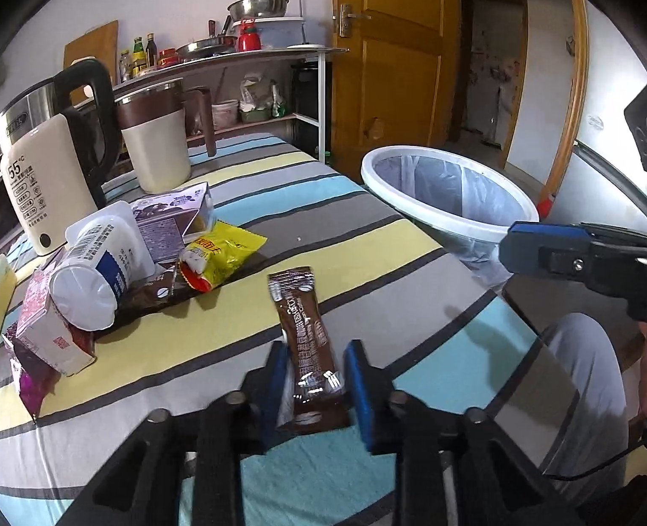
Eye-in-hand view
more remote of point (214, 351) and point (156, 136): point (156, 136)
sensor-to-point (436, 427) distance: 6 centimeters
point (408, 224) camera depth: 21 centimeters
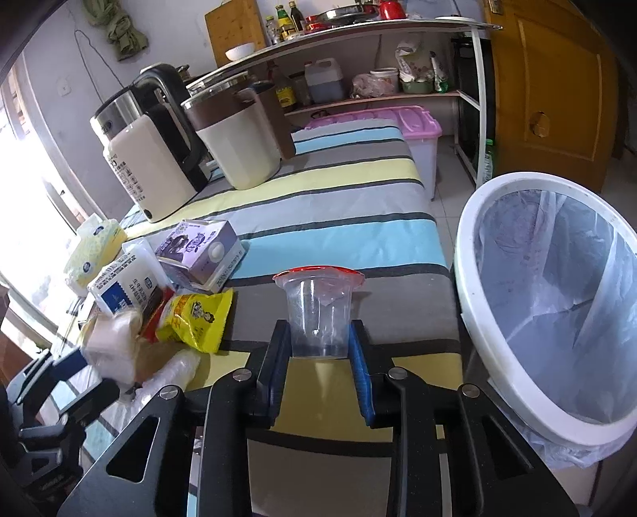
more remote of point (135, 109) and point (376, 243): point (135, 109)
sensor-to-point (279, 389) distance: 8 centimeters
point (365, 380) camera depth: 8 centimeters
